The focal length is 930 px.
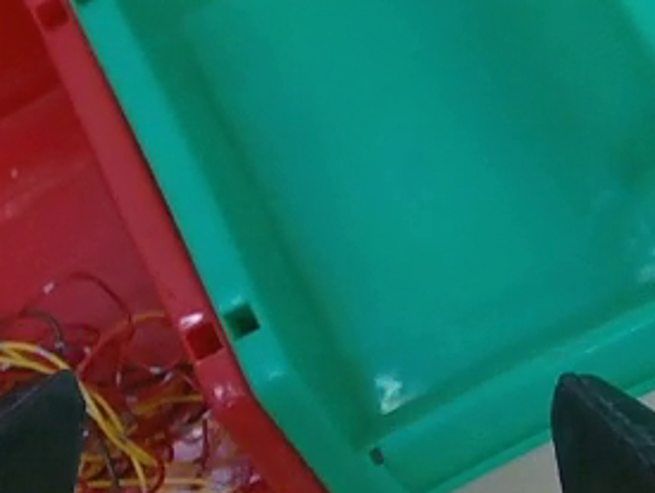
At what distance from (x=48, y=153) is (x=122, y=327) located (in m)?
0.065

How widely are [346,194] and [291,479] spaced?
97 millimetres

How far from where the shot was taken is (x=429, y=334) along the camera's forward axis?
274 mm

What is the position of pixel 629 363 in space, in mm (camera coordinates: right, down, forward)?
(75, 29, 228)

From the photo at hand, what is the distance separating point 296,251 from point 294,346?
0.067 m

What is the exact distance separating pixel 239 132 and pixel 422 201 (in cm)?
6.1

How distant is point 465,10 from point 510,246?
7.4cm

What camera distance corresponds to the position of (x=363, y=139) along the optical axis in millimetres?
287

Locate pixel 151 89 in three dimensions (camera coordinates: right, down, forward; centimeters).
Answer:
(-4.1, -3.6, 21.9)

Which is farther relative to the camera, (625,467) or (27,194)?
(27,194)

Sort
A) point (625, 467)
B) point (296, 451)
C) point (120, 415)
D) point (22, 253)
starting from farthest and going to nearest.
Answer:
point (22, 253), point (120, 415), point (296, 451), point (625, 467)

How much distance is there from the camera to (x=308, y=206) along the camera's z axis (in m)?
0.286

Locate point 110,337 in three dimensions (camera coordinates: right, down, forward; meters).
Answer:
(-0.064, 0.027, 0.278)

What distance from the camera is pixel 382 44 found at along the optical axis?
0.954 feet

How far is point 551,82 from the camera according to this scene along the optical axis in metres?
0.277

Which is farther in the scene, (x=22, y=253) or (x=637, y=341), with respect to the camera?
(x=22, y=253)

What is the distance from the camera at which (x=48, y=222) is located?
0.987 feet

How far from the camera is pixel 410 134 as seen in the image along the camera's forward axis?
284 mm

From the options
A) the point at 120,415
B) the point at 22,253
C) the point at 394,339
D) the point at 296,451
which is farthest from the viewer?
the point at 22,253

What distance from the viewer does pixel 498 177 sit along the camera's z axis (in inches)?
10.93

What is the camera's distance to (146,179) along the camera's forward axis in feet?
0.707

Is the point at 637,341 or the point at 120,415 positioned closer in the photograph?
the point at 637,341

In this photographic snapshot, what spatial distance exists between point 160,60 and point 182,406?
9.3cm
